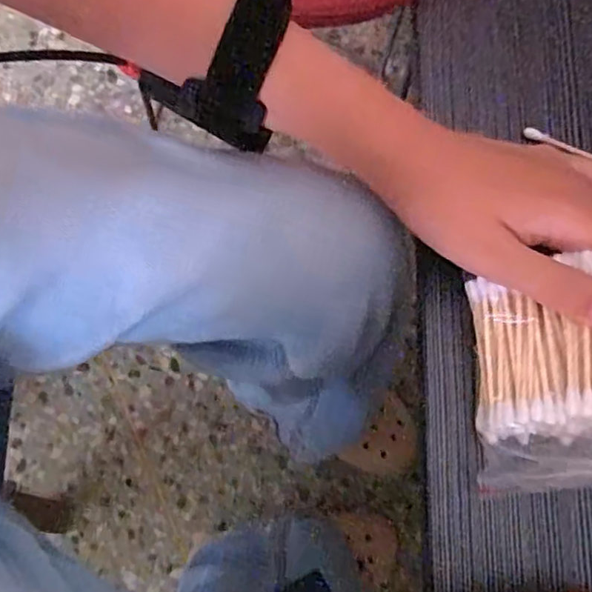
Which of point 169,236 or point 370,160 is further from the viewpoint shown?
point 169,236

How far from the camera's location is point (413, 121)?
0.260 m

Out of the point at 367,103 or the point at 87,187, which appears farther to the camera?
the point at 87,187

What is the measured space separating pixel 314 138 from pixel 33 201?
0.495ft

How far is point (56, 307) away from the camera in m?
0.301

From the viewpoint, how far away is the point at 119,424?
0.714 meters

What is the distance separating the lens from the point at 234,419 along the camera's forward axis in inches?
28.66

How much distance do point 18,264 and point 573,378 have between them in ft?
0.865

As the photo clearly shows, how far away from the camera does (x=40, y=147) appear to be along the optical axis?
1.058 feet

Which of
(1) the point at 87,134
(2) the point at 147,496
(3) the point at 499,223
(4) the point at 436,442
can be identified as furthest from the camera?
(2) the point at 147,496

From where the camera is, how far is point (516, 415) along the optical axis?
24.0 centimetres

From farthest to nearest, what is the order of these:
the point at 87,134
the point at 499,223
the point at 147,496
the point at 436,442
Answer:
the point at 147,496 > the point at 87,134 > the point at 436,442 > the point at 499,223

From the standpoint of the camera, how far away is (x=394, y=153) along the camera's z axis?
0.831 feet

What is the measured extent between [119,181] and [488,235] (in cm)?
18.1

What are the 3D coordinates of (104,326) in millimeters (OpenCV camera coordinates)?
(-98, 16, 301)

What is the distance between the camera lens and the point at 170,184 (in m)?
0.297

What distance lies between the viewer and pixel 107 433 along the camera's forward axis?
70.9cm

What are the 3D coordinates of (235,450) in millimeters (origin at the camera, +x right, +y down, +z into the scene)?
(-74, 192, 717)

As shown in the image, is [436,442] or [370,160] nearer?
[370,160]

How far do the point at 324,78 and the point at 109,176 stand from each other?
0.398 ft

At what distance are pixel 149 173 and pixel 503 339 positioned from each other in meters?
0.187

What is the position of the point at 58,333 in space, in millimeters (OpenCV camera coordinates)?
(-124, 20, 308)

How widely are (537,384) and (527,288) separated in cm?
4.0
